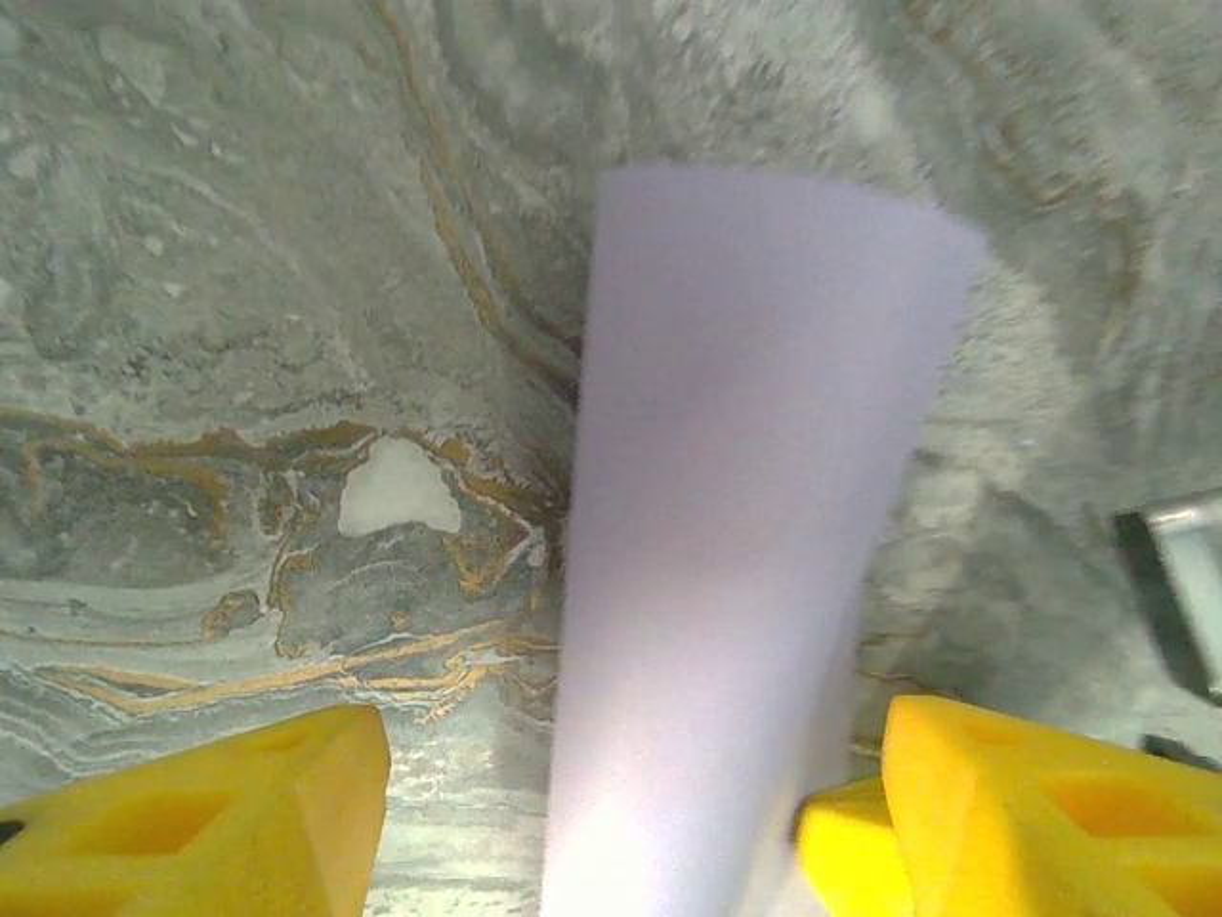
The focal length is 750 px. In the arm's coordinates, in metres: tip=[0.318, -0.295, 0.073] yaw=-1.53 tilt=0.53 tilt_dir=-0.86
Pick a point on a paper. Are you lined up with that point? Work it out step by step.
Paper: pixel (745, 476)
Where the gripper would land: (505, 606)
Offset right in the picture ≈ 0.052 m
Offset up in the picture ≈ 0.023 m
Picture right, in the arm's axes = (cos(yaw), sin(yaw)) = (cos(-1.53), sin(-1.53)) = (0.041, -0.999)
Picture up, in the arm's axes = (-sin(yaw), cos(yaw)) = (0.999, 0.041)
Move = offset right * picture right + offset up * picture up = 0.052 * (0.041, -0.999) + 0.023 * (0.999, 0.041) = (0.025, -0.051) m
Target = tip + move = (0.318, -0.295) + (0.025, -0.051) = (0.343, -0.346) m
Length of the move = sqrt(0.025^2 + (-0.051)^2) = 0.057 m
Lined up (within 0.02 m)? 0.057 >= 0.02, so no
